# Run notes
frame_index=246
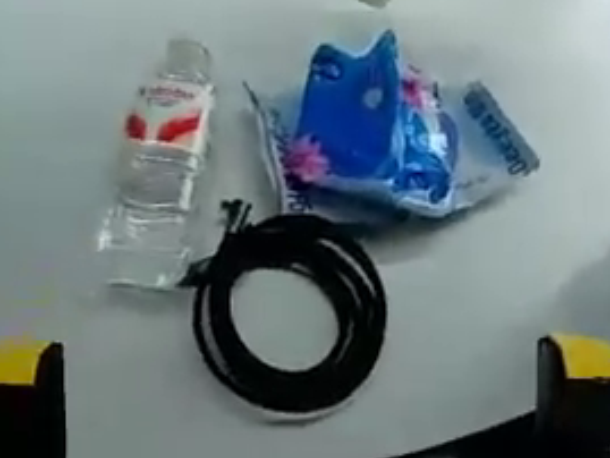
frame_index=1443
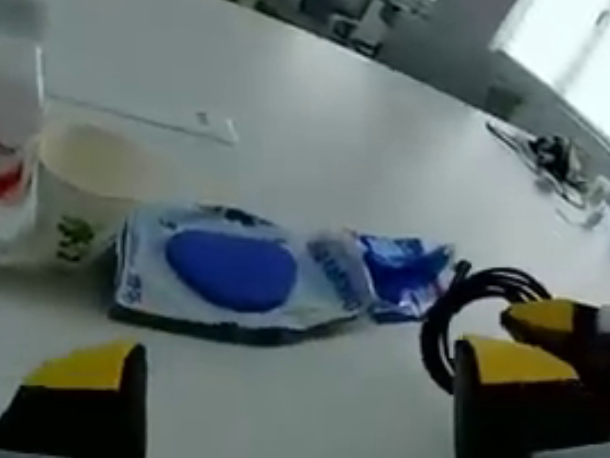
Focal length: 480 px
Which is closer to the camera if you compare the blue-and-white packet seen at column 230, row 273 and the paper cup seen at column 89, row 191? The paper cup.
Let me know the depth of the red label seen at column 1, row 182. 21.2 cm.
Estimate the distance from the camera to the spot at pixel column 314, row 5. 288.8 cm.
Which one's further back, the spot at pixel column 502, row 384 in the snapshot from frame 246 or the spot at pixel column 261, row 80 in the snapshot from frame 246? The spot at pixel column 261, row 80 in the snapshot from frame 246.
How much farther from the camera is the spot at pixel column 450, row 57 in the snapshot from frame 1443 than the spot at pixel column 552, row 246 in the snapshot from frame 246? 126.8 cm.
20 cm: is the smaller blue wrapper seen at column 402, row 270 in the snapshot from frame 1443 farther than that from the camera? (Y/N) Y.
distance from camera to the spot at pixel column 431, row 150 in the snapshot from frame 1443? 88.8 cm.
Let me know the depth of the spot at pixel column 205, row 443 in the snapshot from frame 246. 23.5 cm.
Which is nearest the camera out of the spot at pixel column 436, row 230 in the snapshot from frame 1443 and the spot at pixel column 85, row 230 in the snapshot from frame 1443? The spot at pixel column 85, row 230 in the snapshot from frame 1443.
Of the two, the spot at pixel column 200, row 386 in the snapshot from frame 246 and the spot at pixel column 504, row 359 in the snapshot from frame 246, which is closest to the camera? The spot at pixel column 200, row 386 in the snapshot from frame 246.
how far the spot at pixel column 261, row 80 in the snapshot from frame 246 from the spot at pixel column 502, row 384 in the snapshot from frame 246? 28.1 cm.
